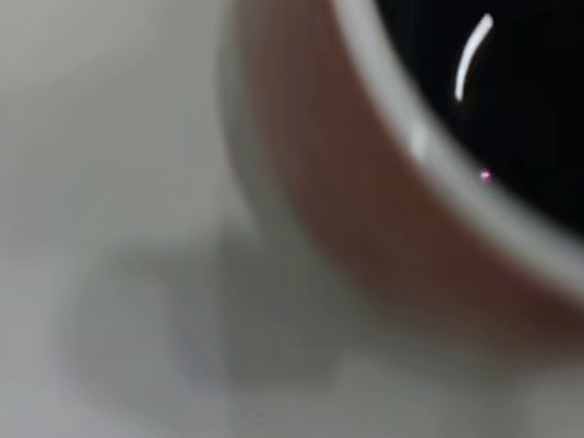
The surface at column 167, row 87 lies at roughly 19.0 centimetres from the camera.
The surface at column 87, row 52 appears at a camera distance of 19.0 centimetres.
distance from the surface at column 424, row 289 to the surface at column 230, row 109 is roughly 4.4 centimetres
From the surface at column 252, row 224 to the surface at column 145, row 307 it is 2.3 centimetres.
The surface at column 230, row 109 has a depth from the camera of 19.0 centimetres.
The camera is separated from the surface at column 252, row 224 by 19.0 centimetres.
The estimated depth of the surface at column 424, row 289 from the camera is 18.7 centimetres.
